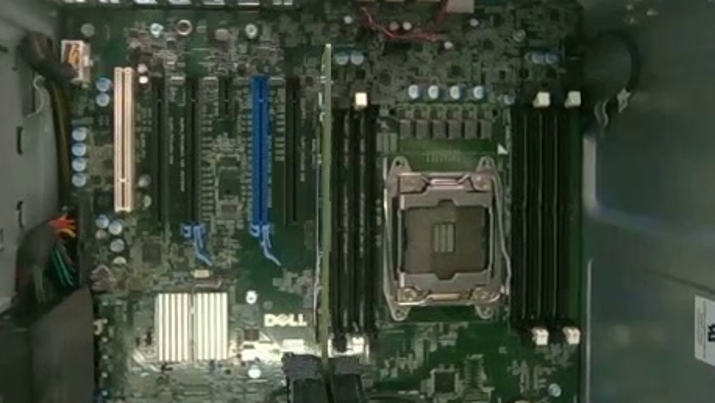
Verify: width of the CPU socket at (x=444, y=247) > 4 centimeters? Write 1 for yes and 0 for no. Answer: 1
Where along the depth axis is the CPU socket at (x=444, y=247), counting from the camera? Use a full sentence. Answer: Seen from the camera, the CPU socket at (x=444, y=247) lies at a depth of 0.387 meters.
